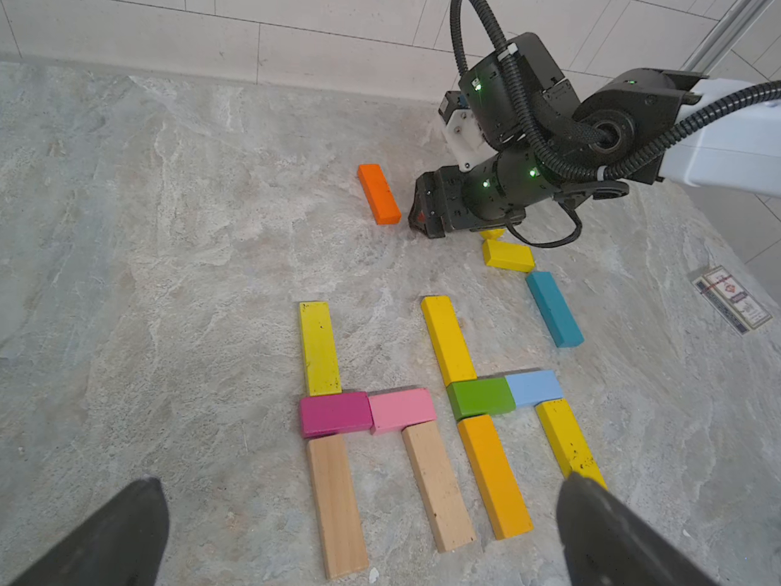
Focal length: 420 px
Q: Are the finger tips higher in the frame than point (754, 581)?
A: yes
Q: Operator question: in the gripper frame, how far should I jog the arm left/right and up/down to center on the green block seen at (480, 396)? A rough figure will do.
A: right 11cm / down 21cm
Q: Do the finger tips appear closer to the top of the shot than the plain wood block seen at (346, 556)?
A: yes
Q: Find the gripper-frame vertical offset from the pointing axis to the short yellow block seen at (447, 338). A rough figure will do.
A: down 18cm
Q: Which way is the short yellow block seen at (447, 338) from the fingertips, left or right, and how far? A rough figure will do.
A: right 8cm
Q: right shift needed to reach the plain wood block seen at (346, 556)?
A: no
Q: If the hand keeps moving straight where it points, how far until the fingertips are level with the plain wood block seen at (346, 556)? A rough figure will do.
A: 12cm
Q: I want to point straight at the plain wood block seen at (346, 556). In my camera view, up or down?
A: down
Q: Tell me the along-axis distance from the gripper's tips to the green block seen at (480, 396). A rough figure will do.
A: 24cm
